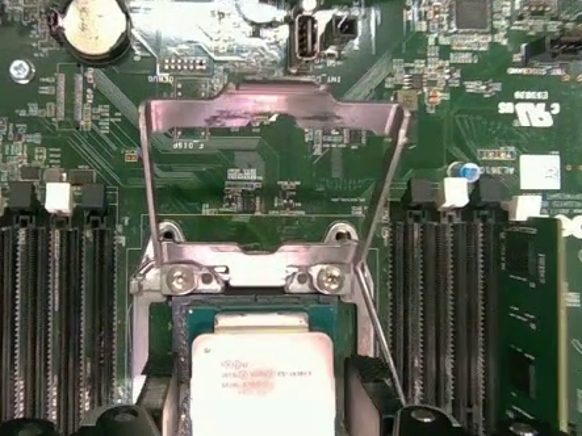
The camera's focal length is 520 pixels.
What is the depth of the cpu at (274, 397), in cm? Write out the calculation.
True size ≈ 4.4 cm
Edges: (189, 397), (335, 397)
Size in the image = 335 − 189 = 146 px
Distance = focal length × true size ÷ size in the image = 520 × 4.4 ÷ 146 = 15.7 cm
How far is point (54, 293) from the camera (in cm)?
16.2
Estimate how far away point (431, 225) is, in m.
0.165
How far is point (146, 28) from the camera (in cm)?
16.9
